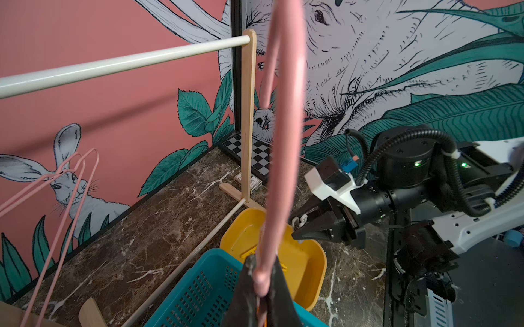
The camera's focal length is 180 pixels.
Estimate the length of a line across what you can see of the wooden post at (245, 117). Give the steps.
Physical size ≈ 43.1 cm
Edges: (242, 197), (249, 29)
Apparent size = √((249 − 242)² + (197 − 29)²) = 168 px
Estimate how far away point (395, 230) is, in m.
0.554
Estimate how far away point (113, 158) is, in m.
0.525
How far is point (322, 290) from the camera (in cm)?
44.4
